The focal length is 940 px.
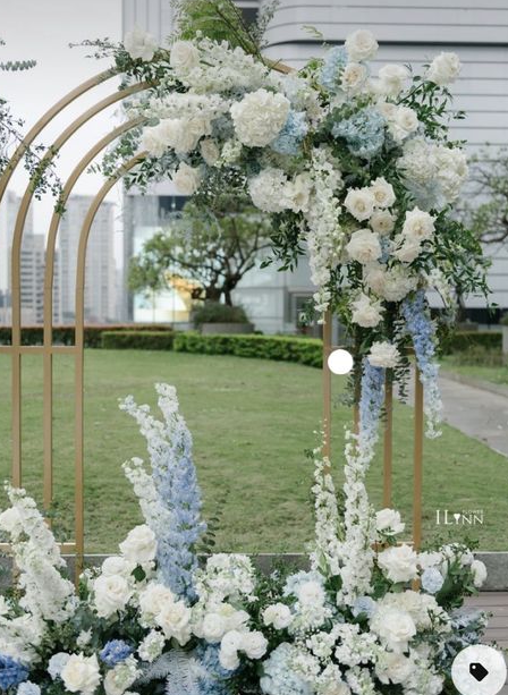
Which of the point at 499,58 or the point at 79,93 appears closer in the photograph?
the point at 79,93

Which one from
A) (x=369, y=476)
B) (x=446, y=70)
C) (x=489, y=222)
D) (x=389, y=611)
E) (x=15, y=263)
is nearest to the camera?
(x=389, y=611)

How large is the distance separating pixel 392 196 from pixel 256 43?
0.74m

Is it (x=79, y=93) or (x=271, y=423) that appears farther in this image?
(x=271, y=423)

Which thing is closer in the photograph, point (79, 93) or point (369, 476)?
point (79, 93)

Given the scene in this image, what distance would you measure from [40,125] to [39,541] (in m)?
1.47

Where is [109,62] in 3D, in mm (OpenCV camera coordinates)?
(-478, -940, 3118)

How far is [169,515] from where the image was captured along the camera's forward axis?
230 cm

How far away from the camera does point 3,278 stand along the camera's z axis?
522cm

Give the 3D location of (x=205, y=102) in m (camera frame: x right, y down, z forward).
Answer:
(-0.14, -0.70, 2.68)

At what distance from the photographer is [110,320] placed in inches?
807

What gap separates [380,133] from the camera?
2694mm

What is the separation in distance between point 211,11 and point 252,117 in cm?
60

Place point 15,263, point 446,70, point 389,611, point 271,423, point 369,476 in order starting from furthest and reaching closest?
point 271,423, point 369,476, point 15,263, point 446,70, point 389,611

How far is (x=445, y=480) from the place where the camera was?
21.7 feet

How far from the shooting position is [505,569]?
13.3 feet

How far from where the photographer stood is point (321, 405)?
9648mm

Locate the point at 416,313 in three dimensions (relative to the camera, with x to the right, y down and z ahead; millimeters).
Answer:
(471, -98, 2728)

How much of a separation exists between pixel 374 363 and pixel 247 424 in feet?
19.9

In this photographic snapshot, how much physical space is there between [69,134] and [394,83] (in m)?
1.11

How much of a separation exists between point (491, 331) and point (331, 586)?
14934mm

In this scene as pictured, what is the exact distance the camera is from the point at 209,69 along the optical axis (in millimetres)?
2711

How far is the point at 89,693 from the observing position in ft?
7.13
